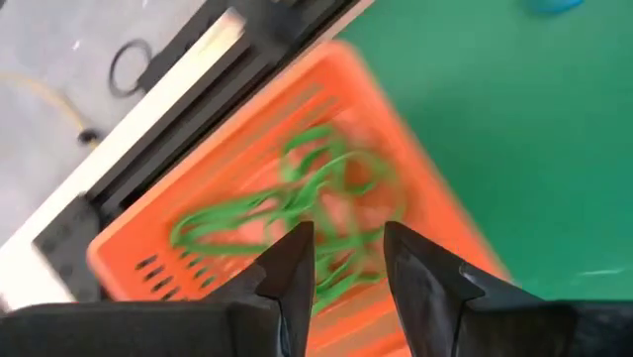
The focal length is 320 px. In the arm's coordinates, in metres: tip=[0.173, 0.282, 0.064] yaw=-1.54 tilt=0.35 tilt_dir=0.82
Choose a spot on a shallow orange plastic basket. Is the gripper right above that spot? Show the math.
Shallow orange plastic basket: at (238, 162)
Spot straight below the gripper: (367, 205)
Offset right in the picture ~ -0.060 m
Offset up in the picture ~ 0.023 m
Picture right, in the arm's axes = (cos(yaw), sin(yaw)) = (cos(-1.54), sin(-1.54)) = (0.031, -1.000)
Picture up, in the arm's axes = (-sin(yaw), cos(yaw)) = (1.000, 0.031)
Move = offset right * picture right + offset up * picture up = -0.060 * (0.031, -1.000) + 0.023 * (1.000, 0.031) = (0.021, 0.061) m
Goal = tip + move = (0.173, 0.282) + (0.021, 0.061) = (0.194, 0.343) m
Length of the move = sqrt(0.021**2 + 0.061**2) = 0.065 m
Lined up (within 0.02 m)? 0.065 >= 0.02, so no
